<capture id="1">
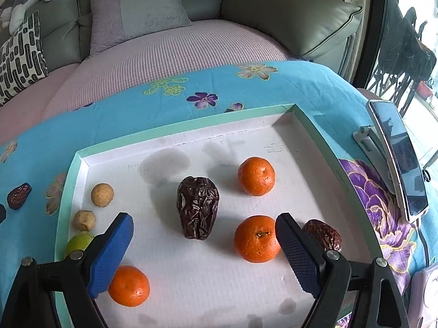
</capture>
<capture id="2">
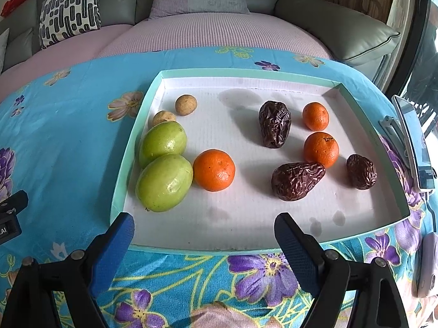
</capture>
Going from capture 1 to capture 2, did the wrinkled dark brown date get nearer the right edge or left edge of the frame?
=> right edge
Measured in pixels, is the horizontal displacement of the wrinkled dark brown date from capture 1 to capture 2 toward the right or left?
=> right
